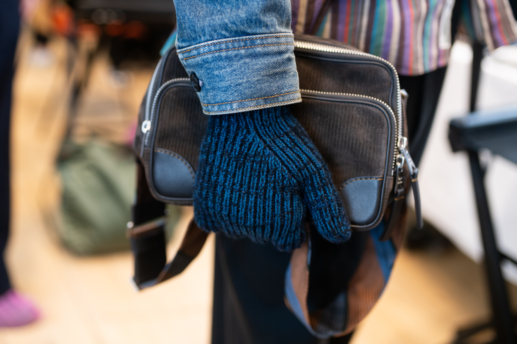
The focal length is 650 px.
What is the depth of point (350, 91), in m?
0.598
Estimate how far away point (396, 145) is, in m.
0.598
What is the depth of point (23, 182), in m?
1.717
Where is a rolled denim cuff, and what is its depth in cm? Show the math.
Location: (244, 72)
Edges: (187, 72), (297, 72)
Apparent size = 297 - 187 = 110 px
Actual size ≈ 9.2 cm
Distance = focal length * actual size / apparent size = 650 * 9.2 / 110 = 54.4 cm
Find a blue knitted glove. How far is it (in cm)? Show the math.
Location: (265, 181)
Edges: (205, 139), (347, 238)
Apparent size = sqrt((347 - 205)^2 + (238 - 139)^2) = 173 px
Actual size ≈ 15.1 cm
Distance = focal length * actual size / apparent size = 650 * 15.1 / 173 = 56.7 cm
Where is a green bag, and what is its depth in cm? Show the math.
Location: (97, 196)
Edges: (94, 140), (101, 252)
Apparent size = sqrt((101 - 94)^2 + (252 - 140)^2) = 112 px
Actual size ≈ 24.6 cm
Distance = focal length * actual size / apparent size = 650 * 24.6 / 112 = 142.8 cm
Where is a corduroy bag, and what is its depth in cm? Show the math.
Location: (336, 132)
Edges: (138, 181), (409, 157)
Apparent size = sqrt((409 - 138)^2 + (181 - 157)^2) = 272 px
Actual size ≈ 25.5 cm
Distance = focal length * actual size / apparent size = 650 * 25.5 / 272 = 60.9 cm
